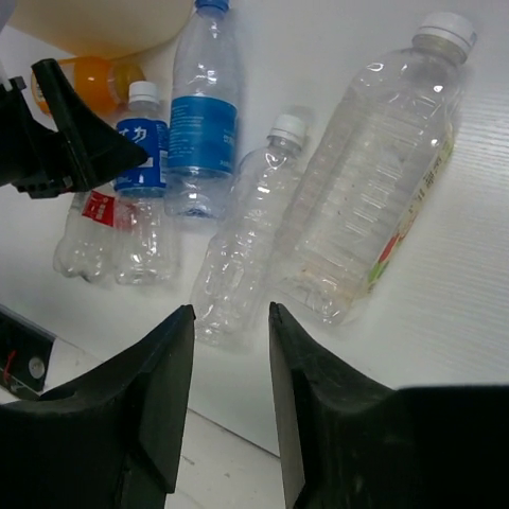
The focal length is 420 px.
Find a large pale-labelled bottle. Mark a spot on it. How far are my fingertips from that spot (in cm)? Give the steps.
Where the fingertips would meet: at (231, 311), depth ≈ 14.9 cm
Large pale-labelled bottle: at (371, 203), depth ≈ 29.3 cm
Forward = object depth − fingertip depth = 29.3 − 14.9 = 14.4 cm
Right of the fingertips ≈ 9.3 cm
Down from the fingertips ≈ -5.7 cm
Total distance = √(forward² + right² + down²) = √(14.4² + 9.3² + (-5.7)²) = 18.1 cm
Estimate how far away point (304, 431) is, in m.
0.065
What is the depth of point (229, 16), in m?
0.418
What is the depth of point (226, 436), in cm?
42.0
